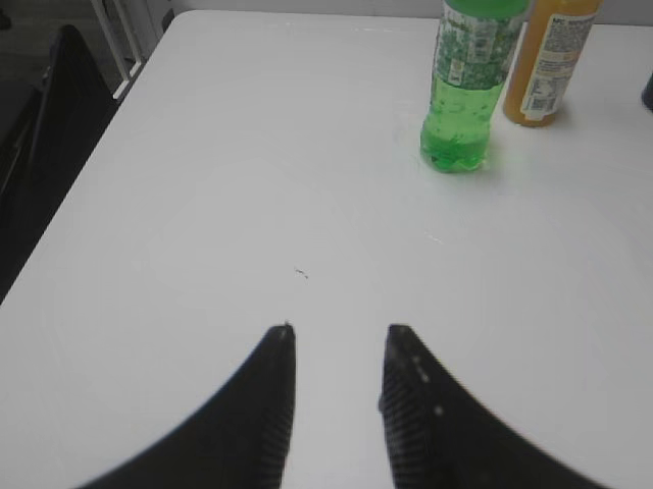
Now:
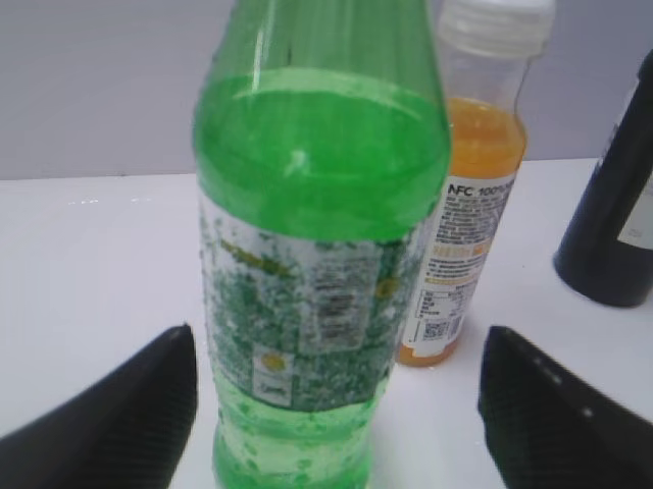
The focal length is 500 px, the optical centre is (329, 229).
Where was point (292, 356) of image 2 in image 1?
[464, 63]
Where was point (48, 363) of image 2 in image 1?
[346, 101]
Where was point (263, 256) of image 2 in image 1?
[461, 23]
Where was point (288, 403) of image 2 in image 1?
[459, 84]
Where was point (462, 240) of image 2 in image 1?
[557, 50]
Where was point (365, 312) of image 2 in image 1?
[490, 47]
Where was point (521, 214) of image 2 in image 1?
[637, 61]
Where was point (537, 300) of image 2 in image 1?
[618, 108]
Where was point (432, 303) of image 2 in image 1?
[538, 86]
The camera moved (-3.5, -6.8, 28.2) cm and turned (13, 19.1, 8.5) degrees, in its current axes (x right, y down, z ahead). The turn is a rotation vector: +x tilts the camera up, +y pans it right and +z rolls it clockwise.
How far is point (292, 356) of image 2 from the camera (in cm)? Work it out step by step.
Same point in image 1: (464, 63)
Lens distortion: small
Without the rotation = (464, 63) rotated by (-13, -19.1, -8.5) degrees = (276, 180)
Parallax in y = 180 − 356 = -176 px
Pixels from centre = 180 − 229 = -49 px
Depth = (focal length × move down − pixels from centre × move ahead) / parallax = (500 × (-6.8) − (-49) × 28.2) / (-176) = (-3400 − (-1381.8)) / (-176) = -2018.2 / (-176) = 11.5 cm
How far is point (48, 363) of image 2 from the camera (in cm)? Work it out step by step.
Same point in image 1: (346, 101)
Lens distortion: small
Without the rotation = (346, 101) rotated by (-13, -19.1, -8.5) degrees = (165, 226)
Parallax in y = 226 − 363 = -137 px
Pixels from centre = 226 − 229 = -3 px
Depth = (focal length × move down − pixels from centre × move ahead) / parallax = (500 × (-6.8) − (-3) × 28.2) / (-137) = (-3400 − (-84.6)) / (-137) = -3315.4 / (-137) = 24.2 cm
